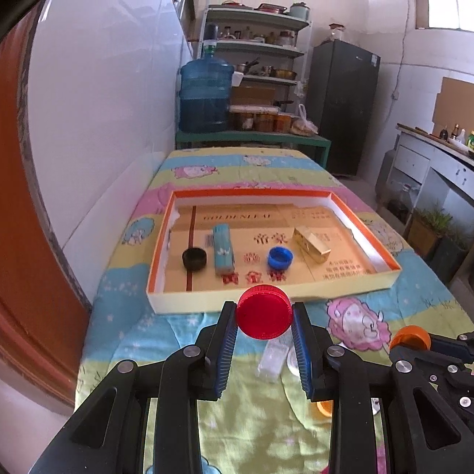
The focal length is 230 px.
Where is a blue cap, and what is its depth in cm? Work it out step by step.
Pixel: (280, 258)
Edges: (268, 257), (292, 259)
Size in pixels = √((292 − 268)² + (259 − 257)²) = 24 px
Real size ≈ 3.1 cm
Distance = focal length × real size ÷ size in pixels = 230 × 3.1 ÷ 24 = 29.7 cm
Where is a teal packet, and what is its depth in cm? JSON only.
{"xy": [223, 248], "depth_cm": 27.5}
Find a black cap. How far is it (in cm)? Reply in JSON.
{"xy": [194, 258], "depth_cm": 25.8}
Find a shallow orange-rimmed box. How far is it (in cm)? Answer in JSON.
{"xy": [246, 293], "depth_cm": 11.5}
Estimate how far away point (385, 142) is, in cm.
190.8
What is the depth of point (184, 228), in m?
0.314
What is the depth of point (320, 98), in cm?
172.8
